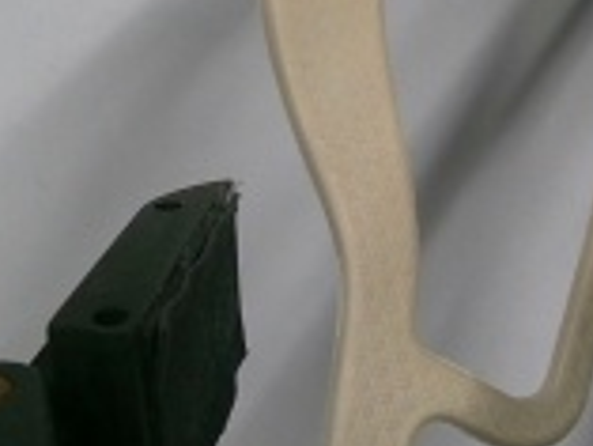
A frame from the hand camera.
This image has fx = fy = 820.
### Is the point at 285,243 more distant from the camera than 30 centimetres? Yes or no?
no

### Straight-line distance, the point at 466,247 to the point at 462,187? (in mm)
15 millimetres

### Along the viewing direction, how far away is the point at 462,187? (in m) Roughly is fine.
0.19 metres

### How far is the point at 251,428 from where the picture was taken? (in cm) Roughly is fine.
17 centimetres

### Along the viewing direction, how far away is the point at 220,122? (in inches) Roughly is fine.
8 inches

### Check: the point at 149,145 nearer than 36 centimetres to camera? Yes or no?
yes

